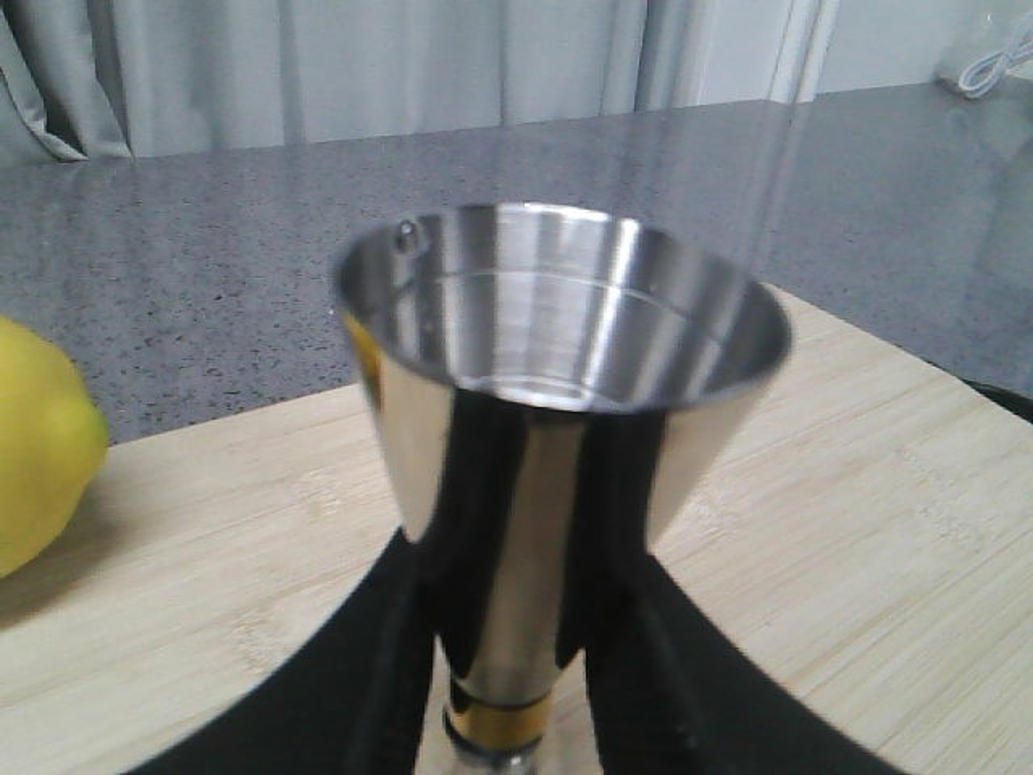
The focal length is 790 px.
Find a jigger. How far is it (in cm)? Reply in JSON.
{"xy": [565, 362], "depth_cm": 10.0}
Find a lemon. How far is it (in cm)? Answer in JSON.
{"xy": [52, 427], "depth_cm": 16.1}
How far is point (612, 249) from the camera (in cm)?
9.7
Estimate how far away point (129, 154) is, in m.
0.50
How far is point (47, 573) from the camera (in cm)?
18.6
